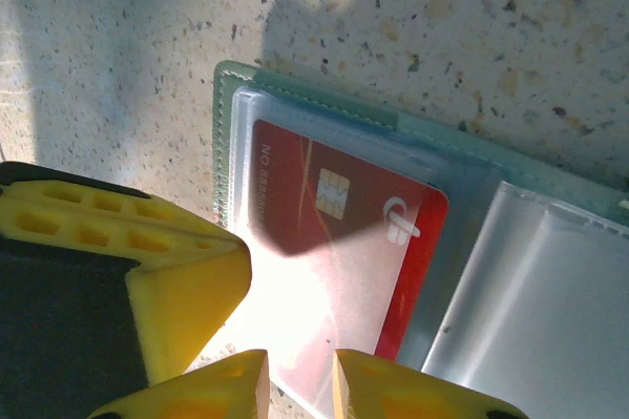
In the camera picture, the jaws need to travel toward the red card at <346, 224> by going up.
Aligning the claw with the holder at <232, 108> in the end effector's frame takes 0.020m left and 0.047m up.
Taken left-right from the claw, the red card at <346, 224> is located 0.011m right.
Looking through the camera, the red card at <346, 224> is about 0.098m away.
